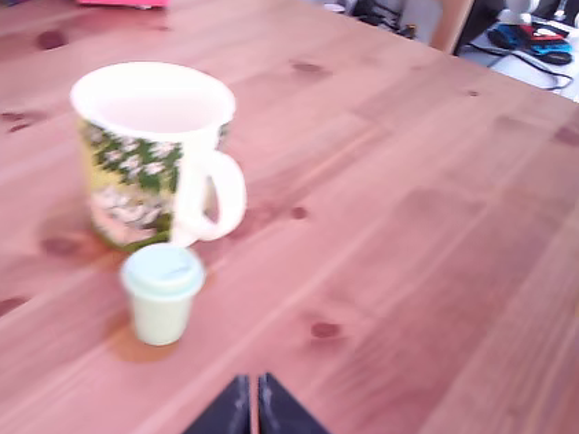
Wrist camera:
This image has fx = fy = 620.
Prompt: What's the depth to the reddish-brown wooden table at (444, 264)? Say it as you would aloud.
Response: thirty-seven centimetres

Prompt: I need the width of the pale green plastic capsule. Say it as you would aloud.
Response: three centimetres

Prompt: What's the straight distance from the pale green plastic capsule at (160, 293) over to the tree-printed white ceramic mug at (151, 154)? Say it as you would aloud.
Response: seven centimetres

